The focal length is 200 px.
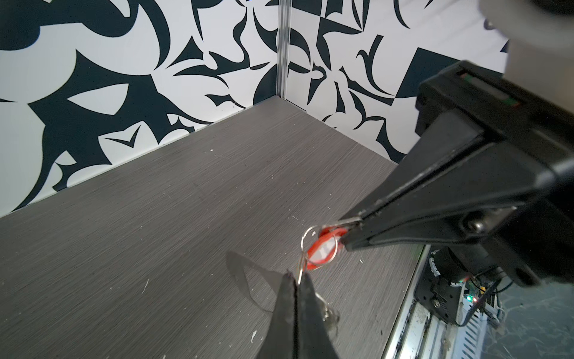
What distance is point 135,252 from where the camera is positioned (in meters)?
0.403

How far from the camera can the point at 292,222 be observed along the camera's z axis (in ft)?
1.577

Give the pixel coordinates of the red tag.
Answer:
[323, 248]

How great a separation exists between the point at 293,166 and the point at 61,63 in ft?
1.796

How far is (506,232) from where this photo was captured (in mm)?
103

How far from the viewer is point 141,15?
18.17 inches

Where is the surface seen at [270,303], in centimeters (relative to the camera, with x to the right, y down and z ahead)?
(-4.3, 22.5, 36.6)

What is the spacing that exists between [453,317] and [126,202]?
2.375ft

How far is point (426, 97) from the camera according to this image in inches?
4.50

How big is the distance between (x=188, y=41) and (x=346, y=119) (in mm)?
566

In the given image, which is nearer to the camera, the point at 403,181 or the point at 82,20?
the point at 403,181

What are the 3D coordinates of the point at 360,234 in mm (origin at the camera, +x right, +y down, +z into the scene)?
(33, 29, 100)

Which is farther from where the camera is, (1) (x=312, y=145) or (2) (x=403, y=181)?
(1) (x=312, y=145)

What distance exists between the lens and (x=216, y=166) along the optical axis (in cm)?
57.7

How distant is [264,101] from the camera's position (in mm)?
854

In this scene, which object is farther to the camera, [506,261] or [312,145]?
[312,145]

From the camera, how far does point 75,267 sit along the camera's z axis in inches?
14.77

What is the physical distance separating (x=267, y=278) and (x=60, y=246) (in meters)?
0.416
